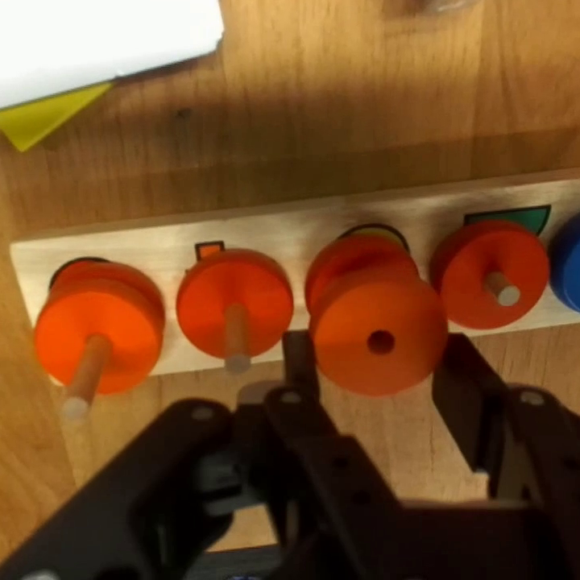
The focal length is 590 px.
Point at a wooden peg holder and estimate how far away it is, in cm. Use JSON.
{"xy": [279, 229], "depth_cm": 18.1}
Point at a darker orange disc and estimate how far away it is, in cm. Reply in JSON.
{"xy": [340, 263], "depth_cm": 17.4}
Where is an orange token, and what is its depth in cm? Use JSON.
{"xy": [351, 345], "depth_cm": 15.9}
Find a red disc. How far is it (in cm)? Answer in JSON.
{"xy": [472, 269], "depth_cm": 18.0}
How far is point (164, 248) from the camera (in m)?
0.181
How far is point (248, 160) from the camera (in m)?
0.184
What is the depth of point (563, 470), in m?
0.095
